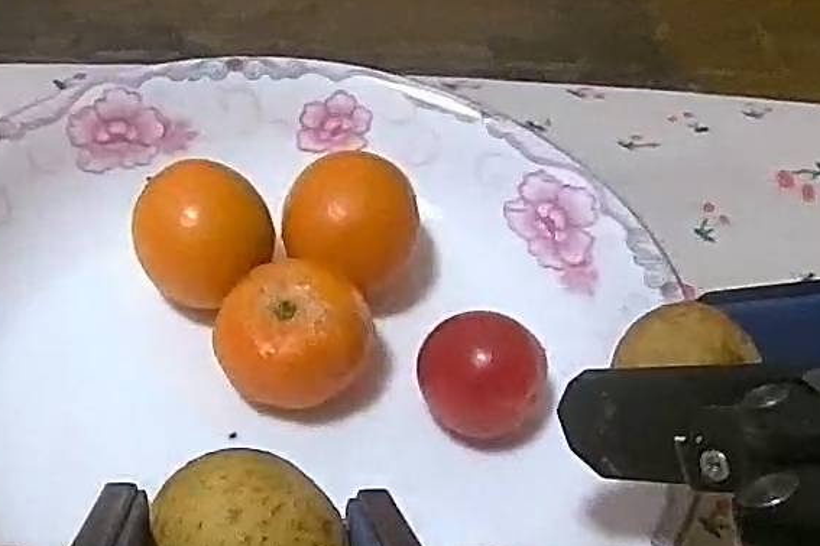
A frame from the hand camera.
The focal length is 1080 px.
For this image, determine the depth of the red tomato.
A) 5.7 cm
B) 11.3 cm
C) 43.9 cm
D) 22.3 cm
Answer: D)
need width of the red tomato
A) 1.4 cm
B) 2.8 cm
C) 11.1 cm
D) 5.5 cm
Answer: B)
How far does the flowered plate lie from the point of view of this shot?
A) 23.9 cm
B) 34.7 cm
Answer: A)
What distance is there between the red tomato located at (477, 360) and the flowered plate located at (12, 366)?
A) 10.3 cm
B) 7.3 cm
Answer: A)
